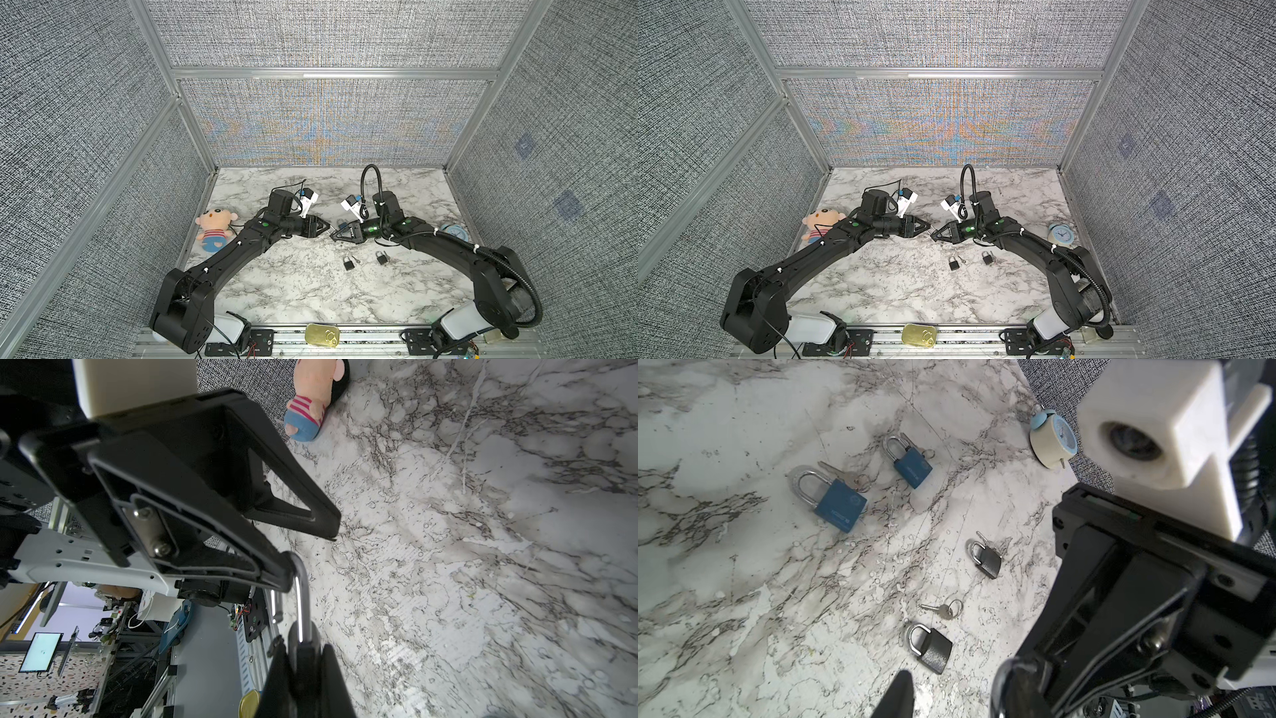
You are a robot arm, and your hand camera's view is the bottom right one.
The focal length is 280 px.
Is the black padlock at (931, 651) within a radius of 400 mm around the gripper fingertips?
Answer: yes
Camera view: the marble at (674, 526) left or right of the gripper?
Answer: Easy: left.
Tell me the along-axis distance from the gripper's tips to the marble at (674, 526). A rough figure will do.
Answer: I'd say 115 mm.
